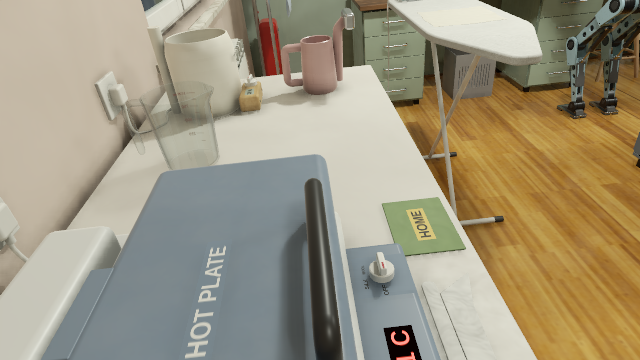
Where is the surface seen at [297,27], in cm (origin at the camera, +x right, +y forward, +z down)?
(-18.3, 331.0, -123.7)

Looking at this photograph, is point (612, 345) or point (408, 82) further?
point (408, 82)

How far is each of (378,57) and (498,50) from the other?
5.583 ft

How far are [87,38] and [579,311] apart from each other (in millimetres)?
1715

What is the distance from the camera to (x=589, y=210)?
6.277 ft

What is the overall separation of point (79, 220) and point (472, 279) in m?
0.615

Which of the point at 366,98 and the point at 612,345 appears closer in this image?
the point at 366,98

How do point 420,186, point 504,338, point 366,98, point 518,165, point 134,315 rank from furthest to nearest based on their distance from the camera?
point 518,165 > point 366,98 > point 420,186 > point 504,338 > point 134,315

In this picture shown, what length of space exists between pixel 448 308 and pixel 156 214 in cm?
34.7

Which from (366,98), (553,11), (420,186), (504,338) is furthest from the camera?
(553,11)

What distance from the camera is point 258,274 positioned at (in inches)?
14.53

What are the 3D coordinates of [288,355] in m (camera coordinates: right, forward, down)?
(-0.023, 0.298, 0.128)

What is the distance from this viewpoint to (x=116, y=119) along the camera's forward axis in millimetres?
919

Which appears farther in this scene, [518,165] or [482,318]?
[518,165]

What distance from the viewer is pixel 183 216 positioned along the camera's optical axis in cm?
45.5

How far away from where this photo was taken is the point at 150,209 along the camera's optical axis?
1.551ft

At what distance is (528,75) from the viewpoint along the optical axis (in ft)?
9.906

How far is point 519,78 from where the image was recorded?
3.132 meters

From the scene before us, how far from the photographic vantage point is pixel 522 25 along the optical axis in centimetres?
144.8

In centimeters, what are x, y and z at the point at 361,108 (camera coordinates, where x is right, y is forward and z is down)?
(9.8, 96.1, -16.8)

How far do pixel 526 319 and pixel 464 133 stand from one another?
1.464 m

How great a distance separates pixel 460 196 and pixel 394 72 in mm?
1211

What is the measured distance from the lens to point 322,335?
25.2 centimetres
